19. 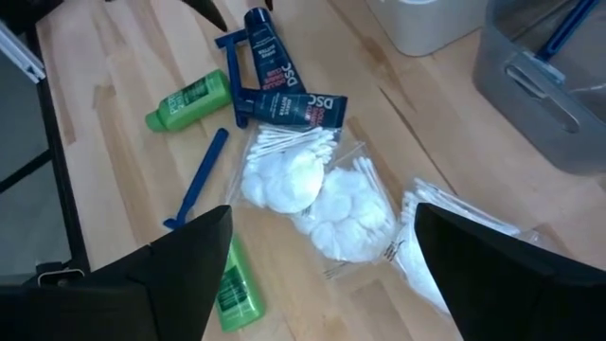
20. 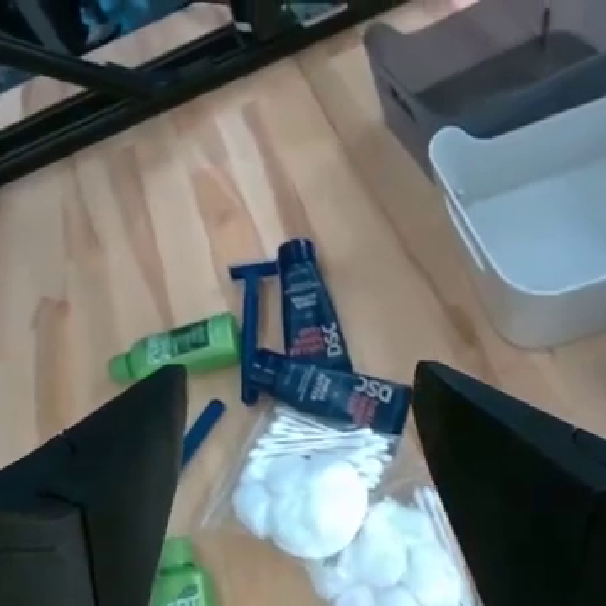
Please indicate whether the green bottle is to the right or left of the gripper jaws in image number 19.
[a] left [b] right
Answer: a
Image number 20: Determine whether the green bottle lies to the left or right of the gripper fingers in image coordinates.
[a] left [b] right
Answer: a
